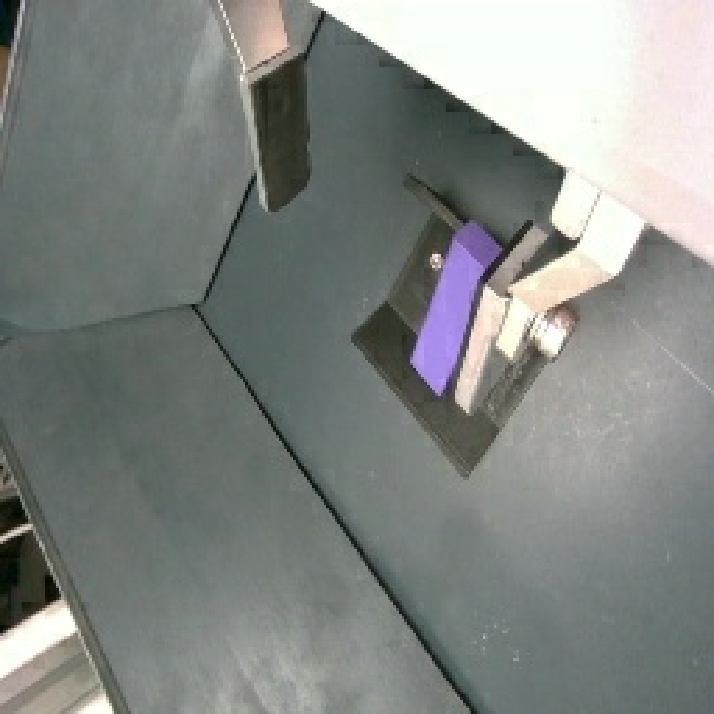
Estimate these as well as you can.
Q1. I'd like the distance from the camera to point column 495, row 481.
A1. approximately 33.6 cm

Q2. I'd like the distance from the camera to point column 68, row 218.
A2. approximately 42.5 cm

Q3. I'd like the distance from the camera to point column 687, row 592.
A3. approximately 27.9 cm

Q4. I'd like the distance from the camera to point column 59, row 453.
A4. approximately 41.9 cm

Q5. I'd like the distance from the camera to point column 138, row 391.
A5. approximately 44.3 cm

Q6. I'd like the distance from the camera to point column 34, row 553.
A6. approximately 224.0 cm

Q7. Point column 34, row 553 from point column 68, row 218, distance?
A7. approximately 242.7 cm

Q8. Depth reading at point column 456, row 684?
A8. approximately 36.1 cm

